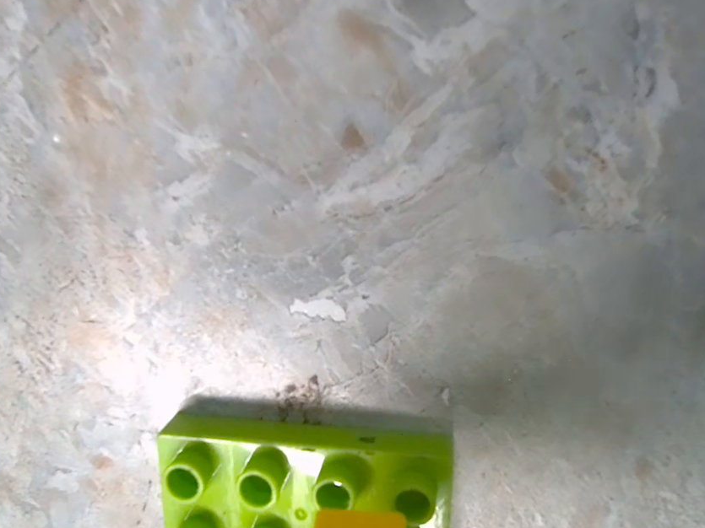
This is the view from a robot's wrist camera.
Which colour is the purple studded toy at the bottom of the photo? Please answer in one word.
Green

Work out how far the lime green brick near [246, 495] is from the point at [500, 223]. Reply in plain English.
The distance from the lime green brick near [246, 495] to the point at [500, 223] is 7.2 cm.

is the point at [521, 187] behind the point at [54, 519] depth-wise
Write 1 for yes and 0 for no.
0

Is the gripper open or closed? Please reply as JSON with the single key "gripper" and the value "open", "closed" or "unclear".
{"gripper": "unclear"}

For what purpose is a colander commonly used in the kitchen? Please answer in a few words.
Draining water from food

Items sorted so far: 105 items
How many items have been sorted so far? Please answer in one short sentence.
So far, 105 items have been sorted.

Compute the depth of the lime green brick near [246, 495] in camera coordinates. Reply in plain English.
The camera's distance to the lime green brick near [246, 495] comes out to 11.3 cm.

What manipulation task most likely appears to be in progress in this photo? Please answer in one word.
Grasping

